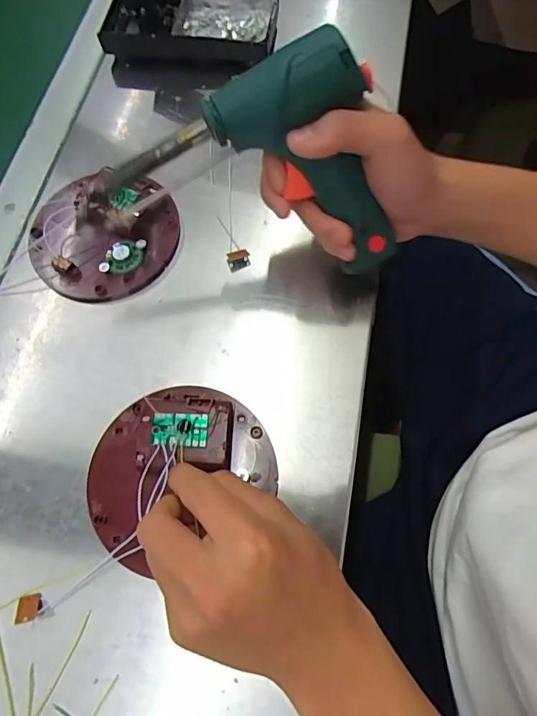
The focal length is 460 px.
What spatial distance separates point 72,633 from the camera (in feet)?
0.90

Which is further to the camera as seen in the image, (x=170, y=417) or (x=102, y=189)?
(x=170, y=417)

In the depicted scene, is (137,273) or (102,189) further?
(137,273)

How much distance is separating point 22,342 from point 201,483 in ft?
0.67

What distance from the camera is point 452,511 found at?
384 millimetres

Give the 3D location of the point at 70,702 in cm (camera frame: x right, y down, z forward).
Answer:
(-11.3, 19.7, 26.1)

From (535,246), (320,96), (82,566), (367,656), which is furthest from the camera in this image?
(535,246)

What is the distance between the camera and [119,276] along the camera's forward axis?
0.36 metres

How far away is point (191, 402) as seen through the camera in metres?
0.30

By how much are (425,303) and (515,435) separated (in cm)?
17.6

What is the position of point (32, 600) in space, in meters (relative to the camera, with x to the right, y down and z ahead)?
(-0.145, 0.149, 0.279)

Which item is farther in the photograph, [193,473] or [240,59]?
[240,59]

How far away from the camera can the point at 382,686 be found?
22.7cm

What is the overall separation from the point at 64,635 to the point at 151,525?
11.5cm

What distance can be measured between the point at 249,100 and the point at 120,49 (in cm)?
29.3

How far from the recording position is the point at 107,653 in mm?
269

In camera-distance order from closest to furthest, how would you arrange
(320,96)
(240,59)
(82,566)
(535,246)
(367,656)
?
(367,656)
(320,96)
(82,566)
(535,246)
(240,59)

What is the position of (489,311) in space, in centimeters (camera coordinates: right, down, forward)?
(23.4, -5.0, 48.3)

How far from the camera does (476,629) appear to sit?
310 millimetres

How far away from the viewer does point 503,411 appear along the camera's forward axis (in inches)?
18.63

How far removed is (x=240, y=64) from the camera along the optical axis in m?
0.45

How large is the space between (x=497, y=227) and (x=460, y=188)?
48 mm

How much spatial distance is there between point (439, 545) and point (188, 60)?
509mm
